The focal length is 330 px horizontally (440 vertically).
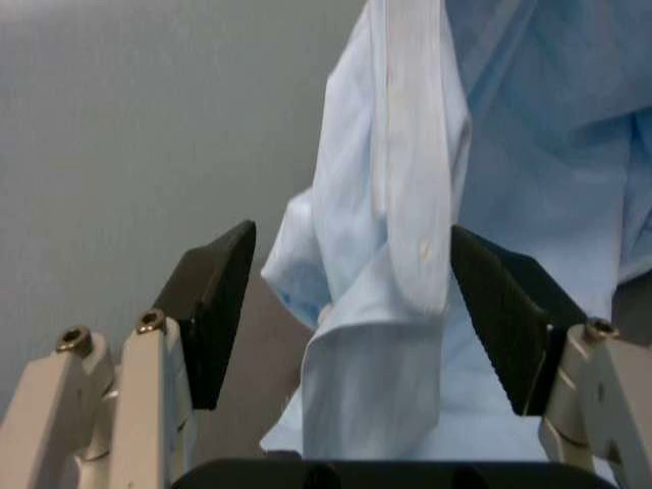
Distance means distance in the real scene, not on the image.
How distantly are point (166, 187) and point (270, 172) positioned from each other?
170mm

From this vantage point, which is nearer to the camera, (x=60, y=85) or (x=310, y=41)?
(x=60, y=85)

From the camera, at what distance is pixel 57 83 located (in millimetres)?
399

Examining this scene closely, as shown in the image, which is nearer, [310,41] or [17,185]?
[17,185]

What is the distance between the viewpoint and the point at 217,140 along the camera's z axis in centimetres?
51.8

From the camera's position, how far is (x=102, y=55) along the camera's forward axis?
16.39 inches

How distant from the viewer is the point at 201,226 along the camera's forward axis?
53.3cm

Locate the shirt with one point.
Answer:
(397,225)

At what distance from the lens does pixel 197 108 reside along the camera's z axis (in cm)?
49.1

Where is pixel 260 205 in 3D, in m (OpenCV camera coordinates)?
(-0.109, -0.056, 0.585)

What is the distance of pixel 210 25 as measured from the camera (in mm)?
476

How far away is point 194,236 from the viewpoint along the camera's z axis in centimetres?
52.9

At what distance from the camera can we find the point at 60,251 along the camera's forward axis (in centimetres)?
44.0

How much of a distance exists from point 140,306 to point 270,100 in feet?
1.056

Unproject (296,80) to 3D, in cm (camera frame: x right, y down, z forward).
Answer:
(-4.3, -21.6, 57.1)

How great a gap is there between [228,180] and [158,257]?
141mm

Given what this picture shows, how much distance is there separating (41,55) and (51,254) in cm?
18.5
